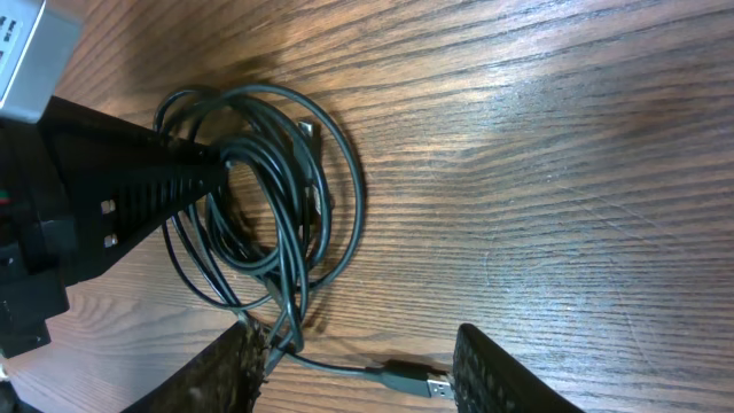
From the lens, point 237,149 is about 7.6 in away.
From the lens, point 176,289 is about 11.6 in away.
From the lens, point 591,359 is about 5.9 in away.
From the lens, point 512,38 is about 5.0 in away.
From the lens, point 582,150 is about 5.0 in away.
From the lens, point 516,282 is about 6.1 in away.
